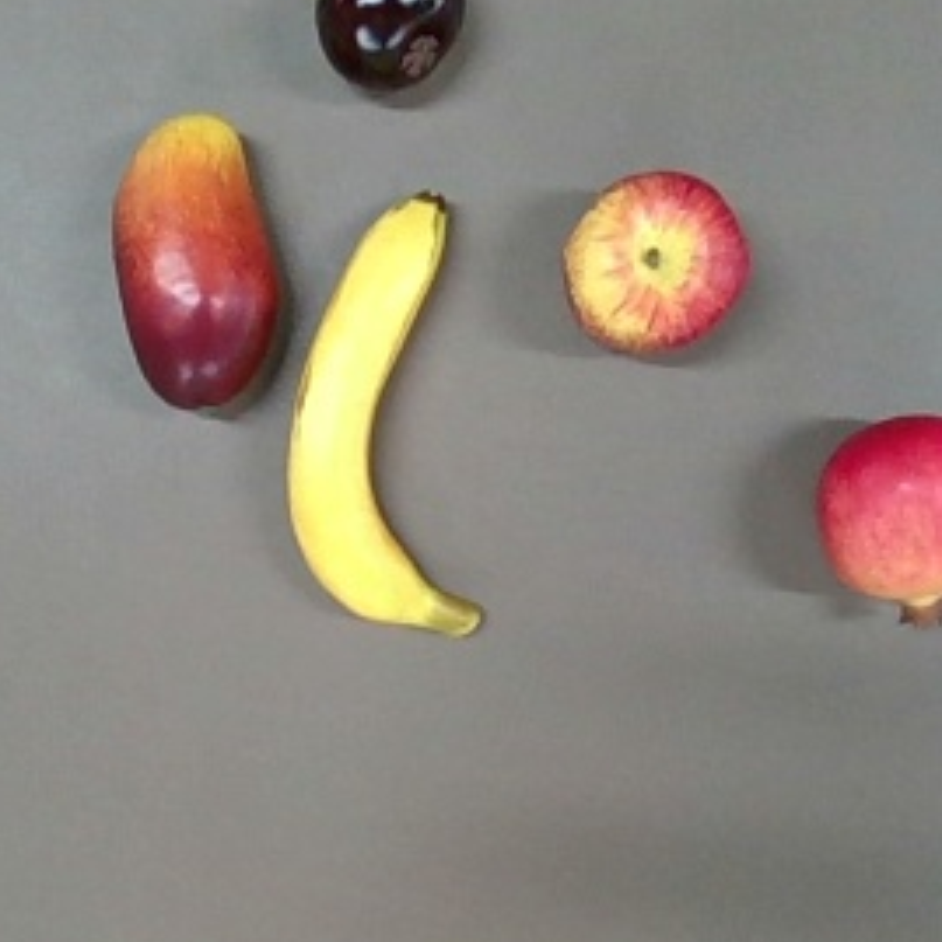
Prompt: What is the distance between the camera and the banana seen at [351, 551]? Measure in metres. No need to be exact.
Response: Maybe 0.59 metres.

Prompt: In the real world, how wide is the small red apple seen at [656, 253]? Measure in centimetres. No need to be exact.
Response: Close to 7 centimetres.

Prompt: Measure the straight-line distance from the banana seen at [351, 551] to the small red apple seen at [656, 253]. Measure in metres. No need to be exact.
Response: Just about 0.17 metres.

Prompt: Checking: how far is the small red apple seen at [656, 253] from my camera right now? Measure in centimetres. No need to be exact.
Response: Around 53 centimetres.

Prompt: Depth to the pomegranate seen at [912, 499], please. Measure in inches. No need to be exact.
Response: 21 inches from the camera.

